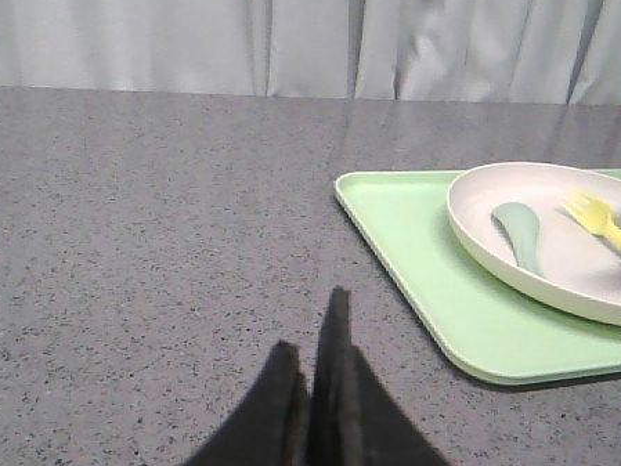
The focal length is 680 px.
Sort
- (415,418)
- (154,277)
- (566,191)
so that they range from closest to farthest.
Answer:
(415,418)
(154,277)
(566,191)

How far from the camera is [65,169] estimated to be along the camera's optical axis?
1.843 ft

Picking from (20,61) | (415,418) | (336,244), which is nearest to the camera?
(415,418)

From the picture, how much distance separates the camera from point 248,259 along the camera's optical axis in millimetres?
472

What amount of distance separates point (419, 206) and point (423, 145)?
0.158 meters

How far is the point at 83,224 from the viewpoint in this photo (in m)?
0.487

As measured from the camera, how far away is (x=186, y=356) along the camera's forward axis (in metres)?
0.375

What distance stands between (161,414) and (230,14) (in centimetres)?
51.4

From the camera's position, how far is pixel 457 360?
38.2 centimetres

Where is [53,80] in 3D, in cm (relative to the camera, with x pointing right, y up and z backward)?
(-27.0, 16.0, -72.3)

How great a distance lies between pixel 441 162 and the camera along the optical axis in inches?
26.47

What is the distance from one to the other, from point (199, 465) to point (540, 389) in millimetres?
346

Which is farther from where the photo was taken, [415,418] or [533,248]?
[533,248]

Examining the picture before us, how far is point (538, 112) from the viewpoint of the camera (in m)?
0.862

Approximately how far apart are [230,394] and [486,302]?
0.191 meters

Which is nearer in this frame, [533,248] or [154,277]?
[154,277]

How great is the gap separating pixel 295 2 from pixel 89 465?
56.6 centimetres

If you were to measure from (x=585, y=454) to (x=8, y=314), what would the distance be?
0.321m

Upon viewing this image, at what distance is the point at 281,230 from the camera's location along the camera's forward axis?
1.681 ft

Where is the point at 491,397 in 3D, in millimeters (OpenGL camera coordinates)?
(100, -91, -373)

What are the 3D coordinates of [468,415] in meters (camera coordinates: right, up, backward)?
(0.083, -0.097, -0.358)

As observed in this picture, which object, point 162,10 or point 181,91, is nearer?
point 162,10

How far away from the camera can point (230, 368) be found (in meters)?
0.370
